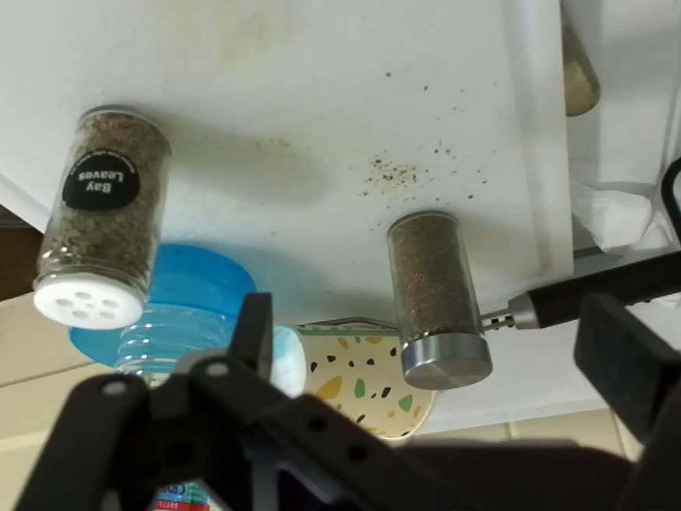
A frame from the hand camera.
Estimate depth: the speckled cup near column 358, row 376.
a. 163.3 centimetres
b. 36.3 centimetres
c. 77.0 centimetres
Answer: b
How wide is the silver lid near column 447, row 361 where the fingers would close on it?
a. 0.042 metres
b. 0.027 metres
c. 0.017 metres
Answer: a
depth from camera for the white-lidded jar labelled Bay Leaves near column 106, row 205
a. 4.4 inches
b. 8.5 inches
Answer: b
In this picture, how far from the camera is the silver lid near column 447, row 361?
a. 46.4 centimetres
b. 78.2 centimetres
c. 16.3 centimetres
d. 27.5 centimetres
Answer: d
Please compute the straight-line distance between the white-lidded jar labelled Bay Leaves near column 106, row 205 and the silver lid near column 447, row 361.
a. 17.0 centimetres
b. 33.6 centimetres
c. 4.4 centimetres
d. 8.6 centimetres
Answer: a
